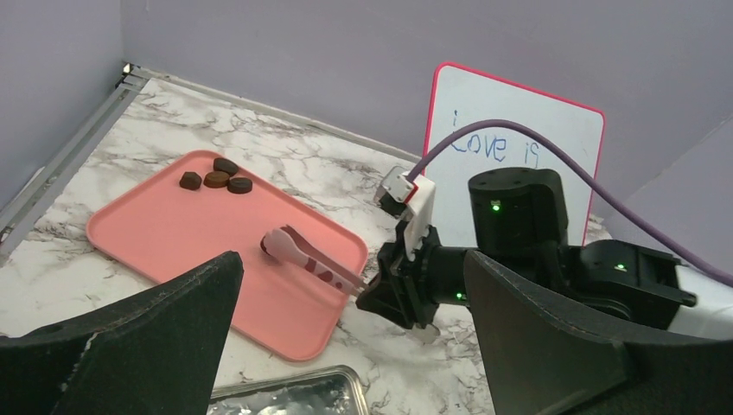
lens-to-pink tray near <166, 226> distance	464 mm.
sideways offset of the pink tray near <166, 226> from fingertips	245 mm left.
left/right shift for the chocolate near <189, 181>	238 mm left.
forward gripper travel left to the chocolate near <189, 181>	281 mm.
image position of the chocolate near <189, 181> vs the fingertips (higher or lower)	Higher.
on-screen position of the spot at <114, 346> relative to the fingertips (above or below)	Below.
